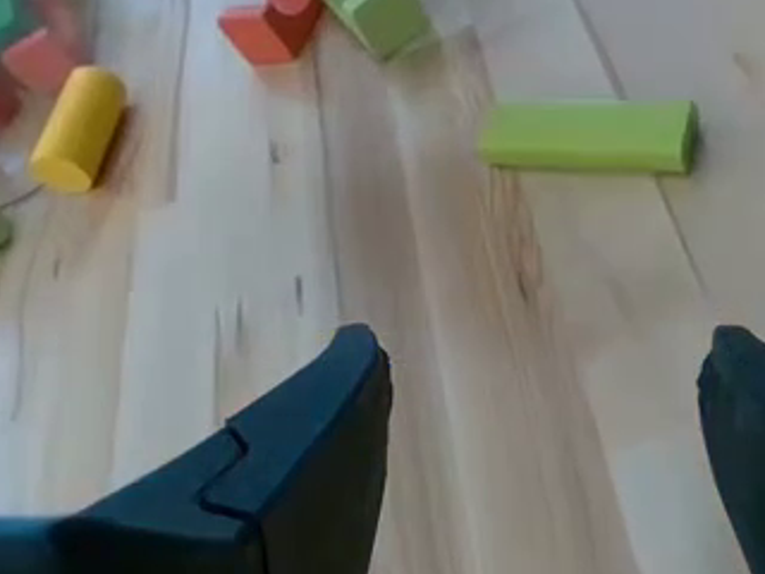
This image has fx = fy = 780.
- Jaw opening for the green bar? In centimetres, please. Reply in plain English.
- The real width of the green bar is roughly 2.6 cm.
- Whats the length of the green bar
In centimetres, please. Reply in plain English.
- Tip to tip, the green bar measures about 7.8 cm.
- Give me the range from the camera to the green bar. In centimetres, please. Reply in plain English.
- The green bar has a depth from the camera of 26.8 cm.
